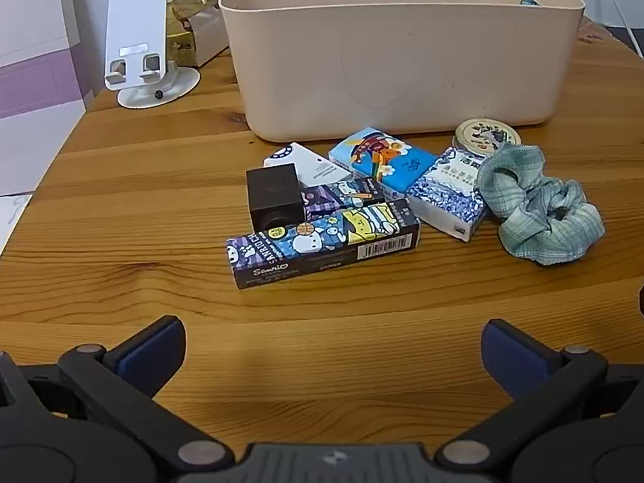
Question: Which is longer in reality, the green plaid scrunchie or the beige plastic bin located at x=398, y=61?
Answer: the beige plastic bin

Question: Is the 0.6 inches finger gap too small to fit the small black box located at x=274, y=197? True or false?
Answer: true

Question: the spot where the green plaid scrunchie located at x=540, y=203 is: what camera-relative move (left/right, up/down, forward/back) gets the white phone stand located at x=142, y=43 there? Measure in inches.
Answer: right 12.8 inches, then down 6.3 inches, then back 4.5 inches

